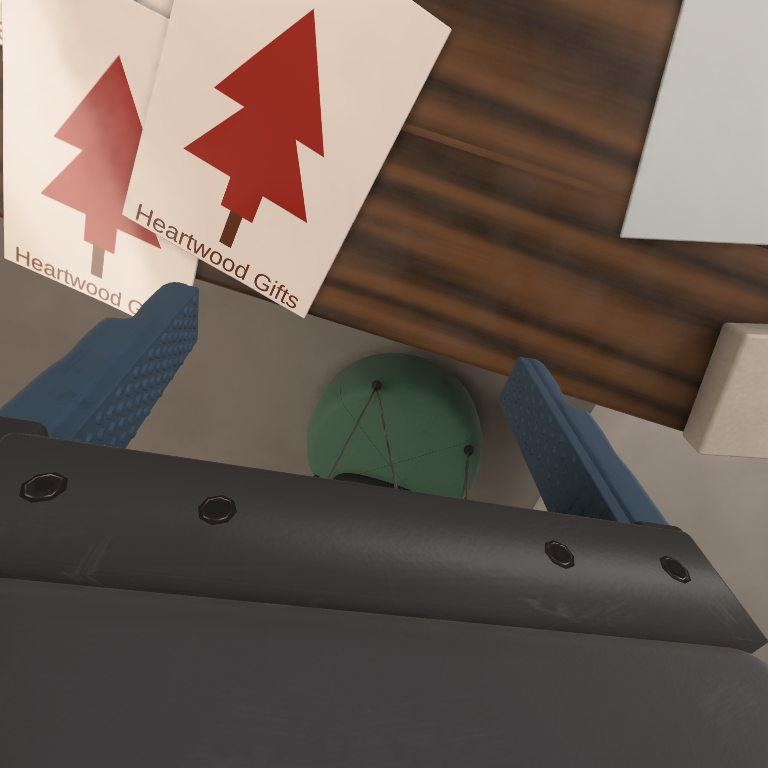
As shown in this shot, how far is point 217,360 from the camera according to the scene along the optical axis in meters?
1.399

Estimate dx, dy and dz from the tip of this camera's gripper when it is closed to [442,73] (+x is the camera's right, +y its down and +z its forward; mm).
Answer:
(59, -261, 228)

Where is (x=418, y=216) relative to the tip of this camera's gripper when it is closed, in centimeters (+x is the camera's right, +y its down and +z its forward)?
(4.2, -15.6, 28.2)

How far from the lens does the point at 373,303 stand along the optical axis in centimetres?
48.0

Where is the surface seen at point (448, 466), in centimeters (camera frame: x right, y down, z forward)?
(18.1, 23.2, 121.1)

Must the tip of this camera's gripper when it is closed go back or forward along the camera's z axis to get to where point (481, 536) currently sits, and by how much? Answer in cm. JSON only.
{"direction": "back", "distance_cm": 8.7}

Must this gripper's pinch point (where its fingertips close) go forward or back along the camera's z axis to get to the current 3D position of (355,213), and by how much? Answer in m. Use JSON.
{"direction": "forward", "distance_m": 0.285}

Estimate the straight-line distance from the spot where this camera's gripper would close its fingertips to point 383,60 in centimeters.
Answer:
35.2

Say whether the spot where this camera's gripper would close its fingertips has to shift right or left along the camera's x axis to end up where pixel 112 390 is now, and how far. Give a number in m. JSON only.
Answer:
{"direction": "left", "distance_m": 0.049}

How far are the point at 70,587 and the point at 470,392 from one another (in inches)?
52.44

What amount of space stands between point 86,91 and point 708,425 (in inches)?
27.98

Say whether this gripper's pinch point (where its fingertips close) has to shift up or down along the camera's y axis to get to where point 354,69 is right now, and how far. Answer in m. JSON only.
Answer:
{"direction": "up", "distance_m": 0.266}

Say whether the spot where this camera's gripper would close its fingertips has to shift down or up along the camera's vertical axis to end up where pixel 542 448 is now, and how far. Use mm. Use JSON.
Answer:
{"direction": "down", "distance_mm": 32}

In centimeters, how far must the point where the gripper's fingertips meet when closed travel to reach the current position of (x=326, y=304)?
34.8

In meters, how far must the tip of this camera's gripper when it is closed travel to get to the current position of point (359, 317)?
0.343

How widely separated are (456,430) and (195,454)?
995 millimetres

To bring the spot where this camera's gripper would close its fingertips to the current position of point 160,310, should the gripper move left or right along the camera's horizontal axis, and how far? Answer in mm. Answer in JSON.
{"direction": "left", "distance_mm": 54}

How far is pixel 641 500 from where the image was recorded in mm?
103

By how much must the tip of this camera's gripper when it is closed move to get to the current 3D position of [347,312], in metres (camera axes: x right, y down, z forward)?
(-0.034, -0.068, 0.336)

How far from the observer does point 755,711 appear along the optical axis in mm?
52
